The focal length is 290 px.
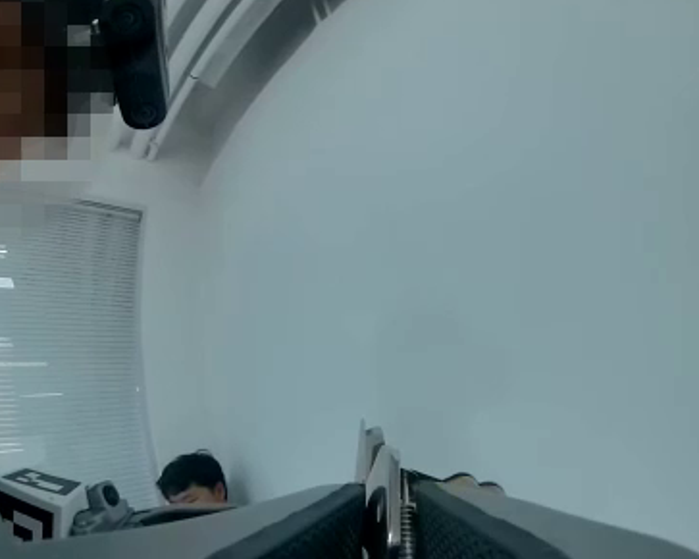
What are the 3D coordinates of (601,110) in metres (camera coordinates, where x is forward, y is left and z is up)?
(0.250, -0.275, 0.213)

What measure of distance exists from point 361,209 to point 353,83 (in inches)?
8.62

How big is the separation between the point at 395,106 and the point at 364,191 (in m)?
0.14

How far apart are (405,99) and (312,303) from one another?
39.1cm

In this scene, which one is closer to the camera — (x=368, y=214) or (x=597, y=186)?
(x=597, y=186)

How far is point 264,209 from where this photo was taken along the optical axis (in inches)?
26.87

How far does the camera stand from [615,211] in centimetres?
25.4

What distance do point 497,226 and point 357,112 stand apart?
30.0 cm

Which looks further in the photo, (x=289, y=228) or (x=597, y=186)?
(x=289, y=228)

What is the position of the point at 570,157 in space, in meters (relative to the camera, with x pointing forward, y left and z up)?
(0.285, -0.252, 0.158)

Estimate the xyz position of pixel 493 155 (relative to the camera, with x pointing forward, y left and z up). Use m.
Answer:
(0.346, -0.179, 0.168)

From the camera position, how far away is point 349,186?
0.51 m

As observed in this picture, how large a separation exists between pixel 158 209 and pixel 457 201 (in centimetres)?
110.4

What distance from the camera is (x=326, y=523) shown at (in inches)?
2.64

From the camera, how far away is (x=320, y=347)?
561mm

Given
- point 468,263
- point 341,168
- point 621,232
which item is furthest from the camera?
point 341,168

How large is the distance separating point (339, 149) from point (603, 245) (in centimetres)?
42.9

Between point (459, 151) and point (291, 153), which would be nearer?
point (459, 151)

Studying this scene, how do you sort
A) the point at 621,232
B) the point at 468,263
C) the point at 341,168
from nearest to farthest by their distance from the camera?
the point at 621,232 → the point at 468,263 → the point at 341,168

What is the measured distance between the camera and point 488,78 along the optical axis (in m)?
0.33

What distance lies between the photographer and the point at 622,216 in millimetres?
248

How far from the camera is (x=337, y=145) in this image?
20.14 inches

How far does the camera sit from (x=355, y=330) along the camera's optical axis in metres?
0.50
